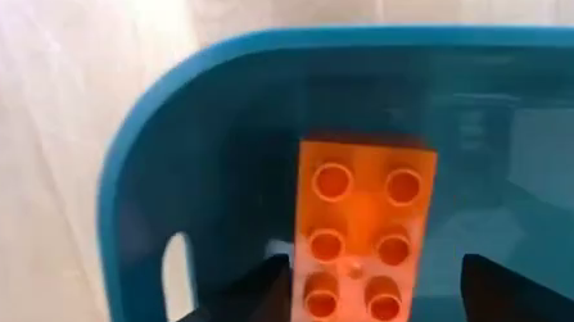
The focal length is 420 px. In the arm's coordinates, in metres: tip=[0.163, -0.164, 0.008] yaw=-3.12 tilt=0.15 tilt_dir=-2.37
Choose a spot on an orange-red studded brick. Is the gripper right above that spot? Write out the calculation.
Orange-red studded brick: pixel (361, 258)
Going straight down, the gripper lands at: (372, 276)
Error right in the picture ≈ -0.004 m
Error up in the picture ≈ 0.008 m
Picture right, in the arm's axes = (cos(yaw), sin(yaw)) = (cos(-3.12), sin(-3.12)) = (-1.000, -0.022)
Picture up, in the arm's axes = (-sin(yaw), cos(yaw)) = (0.022, -1.000)
Move = error right × picture right + error up × picture up = -0.004 × (-1.000, -0.022) + 0.008 × (0.022, -1.000) = (0.004, -0.008) m
New position = tip + move = (0.163, -0.164) + (0.004, -0.008) = (0.167, -0.172) m
Distance to move = √(0.004² + (-0.008)²) = 0.009 m
Lined up (within 0.02 m)? 0.009 < 0.02, so yes
